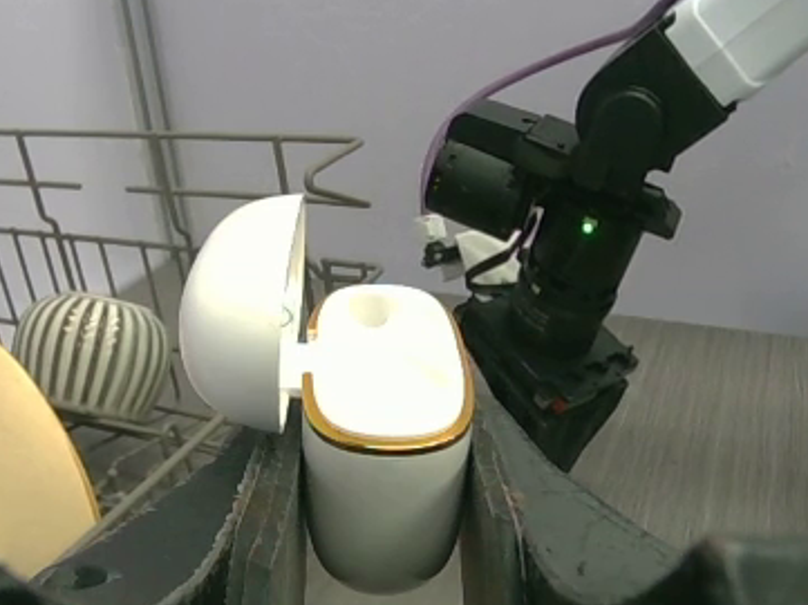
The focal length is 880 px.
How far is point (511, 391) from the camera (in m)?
0.537
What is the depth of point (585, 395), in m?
0.518
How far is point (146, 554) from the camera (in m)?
0.079
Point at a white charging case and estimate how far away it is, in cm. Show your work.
Position in the image: (381, 375)
Edges: (226, 220), (455, 535)
Size in the image = √((455 - 226)² + (535 - 220)²) = 389 px
Physical size ≈ 5.4 cm
Depth = focal length × physical size / size in the image = 880 × 5.4 / 389 = 12.2 cm
